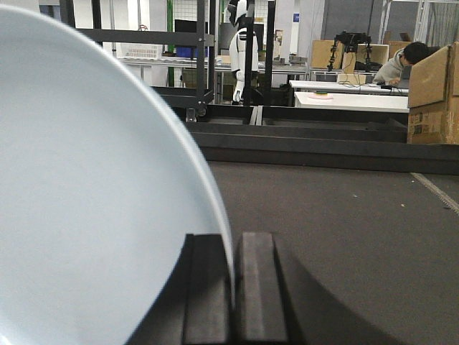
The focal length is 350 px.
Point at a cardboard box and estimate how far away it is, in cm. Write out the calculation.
Position in the image: (434, 79)
Endpoints: (433, 54), (433, 142)
Span in the image = 142 - 54 = 88 px
True span ≈ 24.4 cm
Distance from the camera = focal length × true span / span in the image = 350 × 24.4 / 88 = 97.0 cm
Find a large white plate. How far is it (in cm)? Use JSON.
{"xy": [107, 182], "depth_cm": 13.9}
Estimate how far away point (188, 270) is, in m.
0.087
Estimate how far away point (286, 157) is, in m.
1.004
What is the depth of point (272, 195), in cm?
81.3
